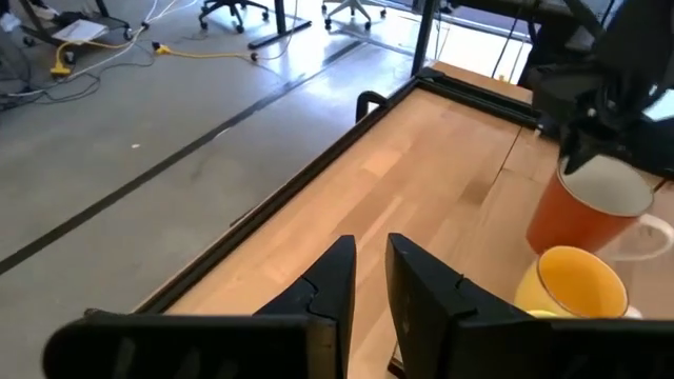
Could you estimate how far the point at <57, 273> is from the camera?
1.38 m

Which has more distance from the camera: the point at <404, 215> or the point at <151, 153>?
the point at <151, 153>

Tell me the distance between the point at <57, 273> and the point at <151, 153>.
0.75 m

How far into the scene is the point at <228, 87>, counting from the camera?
2.36 m

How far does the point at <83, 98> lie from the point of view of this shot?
2.21 m

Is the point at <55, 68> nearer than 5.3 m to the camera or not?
yes

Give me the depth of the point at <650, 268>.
0.53 m

